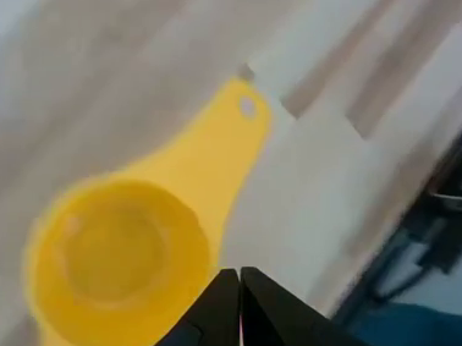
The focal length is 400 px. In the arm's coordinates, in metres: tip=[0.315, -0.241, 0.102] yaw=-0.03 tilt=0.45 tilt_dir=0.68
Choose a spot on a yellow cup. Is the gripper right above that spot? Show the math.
Yellow cup: at (127, 258)
Spot straight below the gripper: (155, 242)
Error right in the image ≈ -0.014 m
Error up in the image ≈ -0.007 m
Image right, in the arm's axes = (cos(yaw), sin(yaw)) = (cos(-0.03), sin(-0.03)) = (1.000, -0.030)
Image up, in the arm's axes = (-sin(yaw), cos(yaw)) = (0.030, 1.000)
Move = error right × image right + error up × image up = -0.014 × (1.000, -0.030) + (-0.007) × (0.030, 1.000) = (-0.014, -0.007) m
Target = tip + move = (0.315, -0.241) + (-0.014, -0.007) = (0.301, -0.248) m
Distance to move = √((-0.014)² + (-0.007)²) = 0.016 m
Lined up (within 0.02 m)? 0.016 < 0.02, so yes
